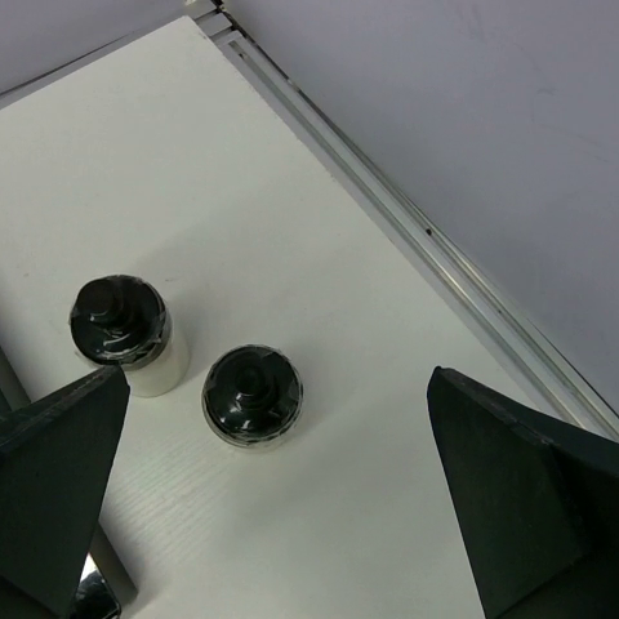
Edge to edge, the glossy dark cap at (x=250, y=399) spans 5.7 centimeters.
From the lens, the glossy dark cap at (x=250, y=399) is about 27.1 centimeters away.
